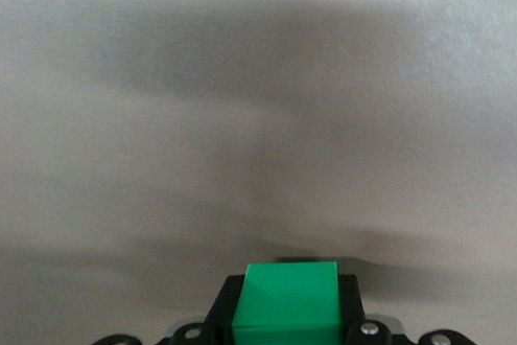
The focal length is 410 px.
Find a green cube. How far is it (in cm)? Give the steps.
Location: (286, 323)
Opposite edges: (232, 329), (341, 329)
Size in pixels = 341 - 232 = 109 px
True size ~ 3.3 cm
Depth = focal length * true size / size in pixels = 410 * 3.3 / 109 = 12.4 cm
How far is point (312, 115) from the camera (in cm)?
15.1
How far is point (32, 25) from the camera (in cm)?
15.1
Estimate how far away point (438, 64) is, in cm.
14.2
